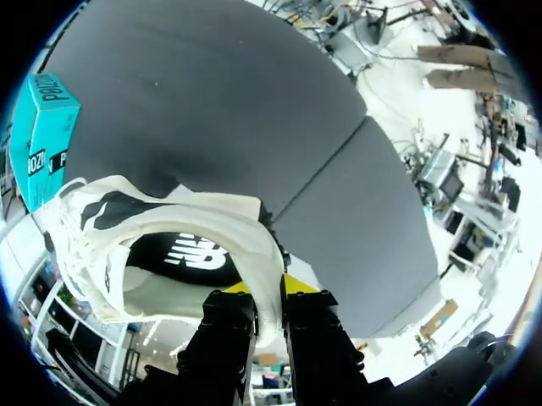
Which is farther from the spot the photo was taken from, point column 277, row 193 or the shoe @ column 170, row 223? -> point column 277, row 193
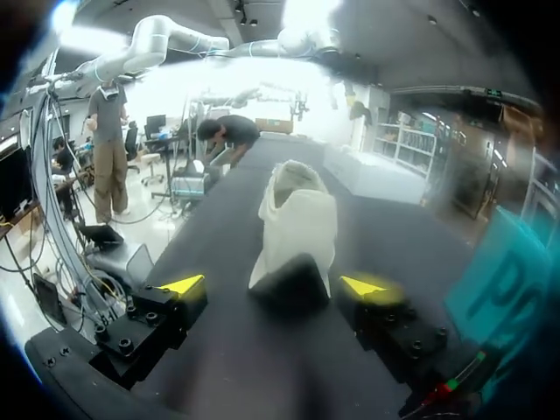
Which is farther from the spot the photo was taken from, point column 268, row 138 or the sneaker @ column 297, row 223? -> point column 268, row 138
